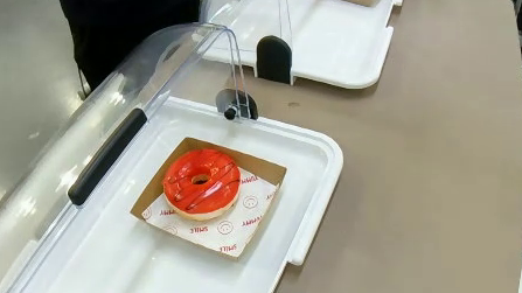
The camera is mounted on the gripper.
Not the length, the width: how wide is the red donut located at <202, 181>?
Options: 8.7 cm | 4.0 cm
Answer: 8.7 cm
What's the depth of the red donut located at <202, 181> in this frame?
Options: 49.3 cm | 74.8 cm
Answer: 49.3 cm
